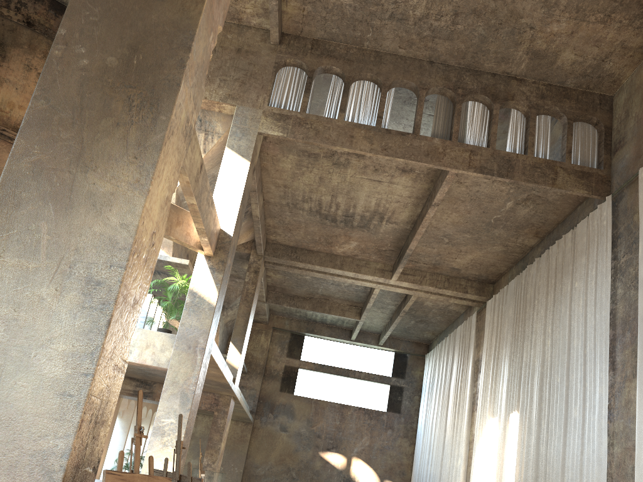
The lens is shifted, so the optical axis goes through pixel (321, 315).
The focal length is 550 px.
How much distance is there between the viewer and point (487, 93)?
12874 millimetres

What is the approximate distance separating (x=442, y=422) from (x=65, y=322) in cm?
2001

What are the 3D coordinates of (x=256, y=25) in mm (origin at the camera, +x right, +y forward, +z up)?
(-1524, 12942, 6809)

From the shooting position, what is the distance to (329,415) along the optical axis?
27.2 m

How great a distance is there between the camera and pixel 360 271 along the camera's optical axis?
63.2ft

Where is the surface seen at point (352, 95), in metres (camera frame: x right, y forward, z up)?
(0.73, 13.00, 5.20)

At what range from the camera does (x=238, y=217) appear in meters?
11.7

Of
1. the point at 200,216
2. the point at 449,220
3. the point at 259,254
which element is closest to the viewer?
the point at 200,216

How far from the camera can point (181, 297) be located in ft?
53.5

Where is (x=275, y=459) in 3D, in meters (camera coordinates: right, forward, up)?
(-2.18, 26.46, -6.92)

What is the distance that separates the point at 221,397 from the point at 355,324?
10266 millimetres

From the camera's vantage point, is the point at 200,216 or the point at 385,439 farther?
the point at 385,439

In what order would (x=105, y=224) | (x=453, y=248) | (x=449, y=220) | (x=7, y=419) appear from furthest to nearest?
(x=453, y=248) > (x=449, y=220) > (x=105, y=224) > (x=7, y=419)

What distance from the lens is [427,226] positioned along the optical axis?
16249mm

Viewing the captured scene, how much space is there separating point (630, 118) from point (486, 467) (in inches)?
390

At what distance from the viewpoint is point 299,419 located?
27.1 meters

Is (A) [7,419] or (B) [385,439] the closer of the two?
(A) [7,419]

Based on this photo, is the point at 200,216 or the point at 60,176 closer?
the point at 60,176

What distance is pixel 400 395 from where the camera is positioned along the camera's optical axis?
2772 cm

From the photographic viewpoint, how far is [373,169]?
13843 millimetres

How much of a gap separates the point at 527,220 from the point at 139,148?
12.8 m

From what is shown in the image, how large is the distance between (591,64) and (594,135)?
1624 millimetres

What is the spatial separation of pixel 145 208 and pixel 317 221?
522 inches
